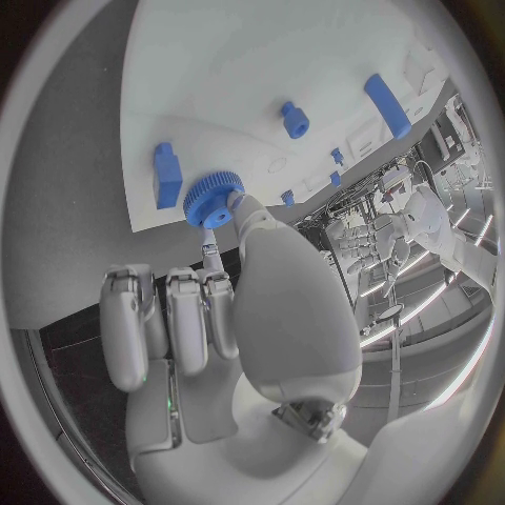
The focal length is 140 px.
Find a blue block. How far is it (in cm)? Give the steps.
Position in the image: (167, 174)
Edges: (166, 142), (169, 207)
Span in pixels = √((169 − 166)² + (207 − 142)²) = 65 px
Actual span ≈ 3.2 cm
Distance from the camera = focal length × actual span ÷ span in pixels = 140 × 3.2 ÷ 65 = 6.9 cm
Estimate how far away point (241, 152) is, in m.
0.106
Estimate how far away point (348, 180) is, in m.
0.401
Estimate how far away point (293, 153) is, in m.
0.133
